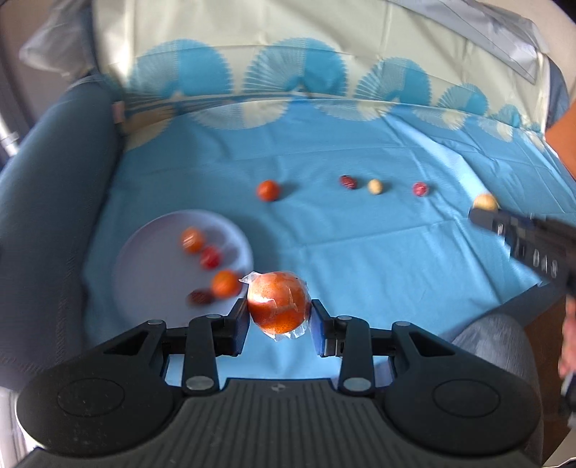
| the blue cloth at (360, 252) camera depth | 40.5 cm. |
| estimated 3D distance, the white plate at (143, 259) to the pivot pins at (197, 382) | 35.3 cm. |
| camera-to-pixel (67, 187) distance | 33.4 cm. |
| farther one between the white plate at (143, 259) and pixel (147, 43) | Pixel (147, 43). |
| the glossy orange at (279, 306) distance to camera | 13.4 cm. |
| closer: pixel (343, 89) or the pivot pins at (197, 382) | The pivot pins at (197, 382). |
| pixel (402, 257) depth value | 40.1 cm. |
